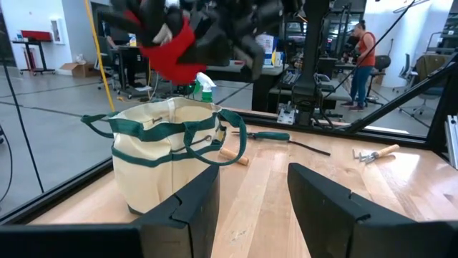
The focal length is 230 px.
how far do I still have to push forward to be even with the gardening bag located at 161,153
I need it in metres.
0.190 metres forward.
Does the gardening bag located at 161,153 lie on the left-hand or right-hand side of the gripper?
Left, as far as I can tell.
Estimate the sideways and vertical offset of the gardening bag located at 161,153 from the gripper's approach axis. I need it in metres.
You'd move 0.106 metres left and 0.081 metres down.
